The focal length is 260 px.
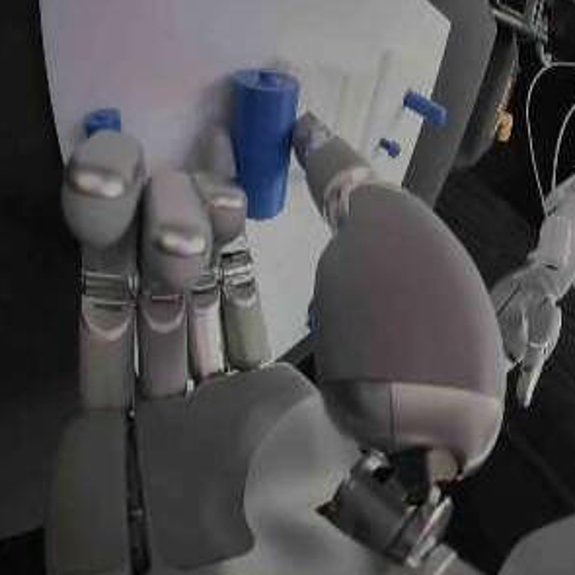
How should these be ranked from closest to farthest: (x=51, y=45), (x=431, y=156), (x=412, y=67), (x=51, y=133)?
(x=51, y=45)
(x=51, y=133)
(x=412, y=67)
(x=431, y=156)

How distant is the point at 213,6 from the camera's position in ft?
0.256

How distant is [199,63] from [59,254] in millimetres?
103

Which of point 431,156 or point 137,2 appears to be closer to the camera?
point 137,2

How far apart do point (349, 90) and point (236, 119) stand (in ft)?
0.332

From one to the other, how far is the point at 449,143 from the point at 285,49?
1.681ft

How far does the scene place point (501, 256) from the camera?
1.530m

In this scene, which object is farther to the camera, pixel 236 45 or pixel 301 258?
pixel 301 258

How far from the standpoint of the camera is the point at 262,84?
0.320ft

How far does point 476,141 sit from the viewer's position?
1.028 meters

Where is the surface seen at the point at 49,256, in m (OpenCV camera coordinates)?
(-0.117, -0.006, 0.096)

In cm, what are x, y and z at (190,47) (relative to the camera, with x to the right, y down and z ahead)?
(-4.1, -7.9, 8.3)

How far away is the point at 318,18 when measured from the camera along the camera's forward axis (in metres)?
0.111

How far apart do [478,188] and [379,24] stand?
2633 mm

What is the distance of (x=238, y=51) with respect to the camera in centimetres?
9.8

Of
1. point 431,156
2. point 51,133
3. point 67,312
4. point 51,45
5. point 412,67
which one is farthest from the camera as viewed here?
point 431,156

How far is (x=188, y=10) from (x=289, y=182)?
111mm

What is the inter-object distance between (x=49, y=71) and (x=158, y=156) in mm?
58

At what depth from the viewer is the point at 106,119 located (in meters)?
0.071

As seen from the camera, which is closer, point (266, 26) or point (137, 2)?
point (137, 2)

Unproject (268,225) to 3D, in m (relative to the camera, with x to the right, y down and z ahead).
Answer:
(-0.014, -0.036, 0.184)

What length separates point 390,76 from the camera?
0.176 meters

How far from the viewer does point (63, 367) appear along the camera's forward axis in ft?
0.456
